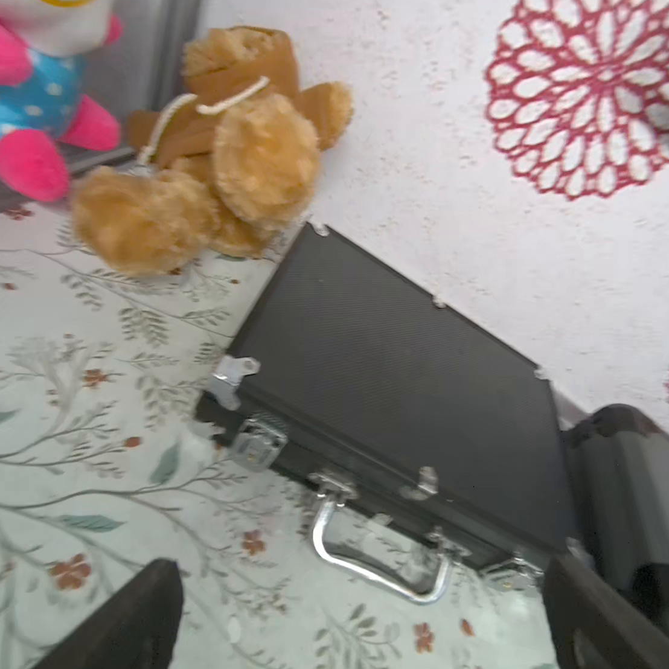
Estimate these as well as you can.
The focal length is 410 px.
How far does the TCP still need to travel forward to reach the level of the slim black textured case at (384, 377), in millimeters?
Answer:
193 mm
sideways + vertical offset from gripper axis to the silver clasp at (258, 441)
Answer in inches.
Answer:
2.7 in to the left / 2.7 in down
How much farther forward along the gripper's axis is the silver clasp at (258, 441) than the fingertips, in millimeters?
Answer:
132 mm
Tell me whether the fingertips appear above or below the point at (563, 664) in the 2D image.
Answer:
Above
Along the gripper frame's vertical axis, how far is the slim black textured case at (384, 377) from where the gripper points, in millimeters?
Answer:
64 mm down
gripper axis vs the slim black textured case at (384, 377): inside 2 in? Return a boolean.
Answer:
False
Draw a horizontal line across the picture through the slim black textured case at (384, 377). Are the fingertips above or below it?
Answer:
Below
